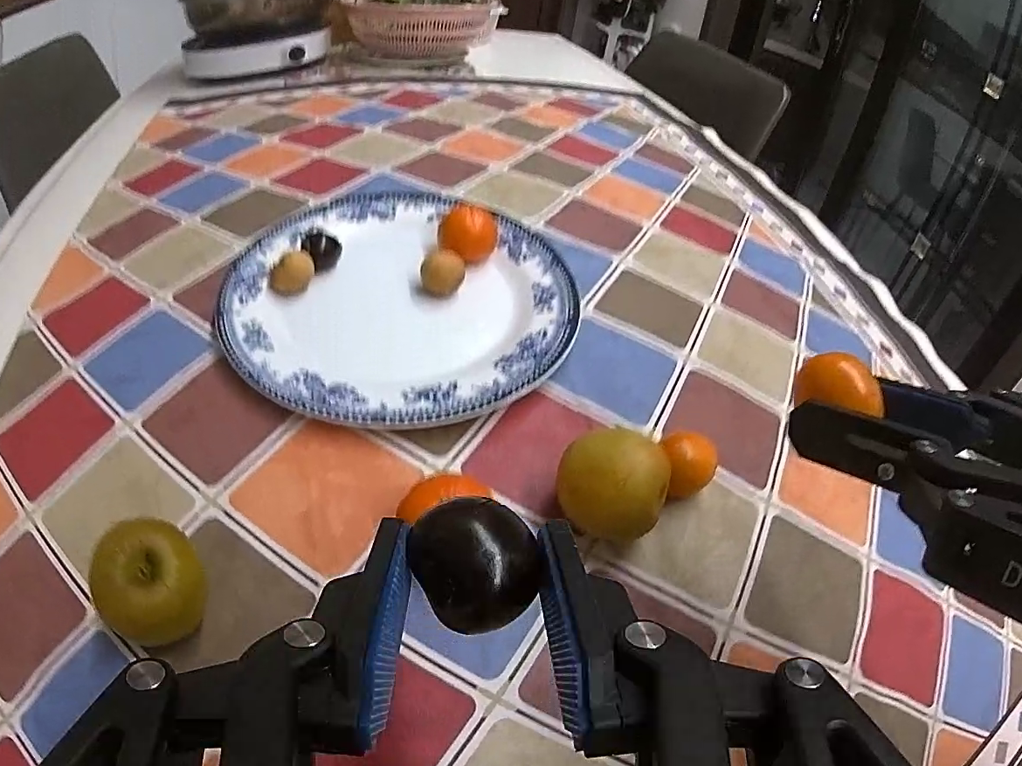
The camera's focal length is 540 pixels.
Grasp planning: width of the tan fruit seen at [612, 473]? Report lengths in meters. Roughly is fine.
0.05 meters
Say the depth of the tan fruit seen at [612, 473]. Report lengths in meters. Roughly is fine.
0.20 meters
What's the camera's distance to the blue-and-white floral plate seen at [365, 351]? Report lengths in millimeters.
288 millimeters
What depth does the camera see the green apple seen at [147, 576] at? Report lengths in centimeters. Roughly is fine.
16 centimeters
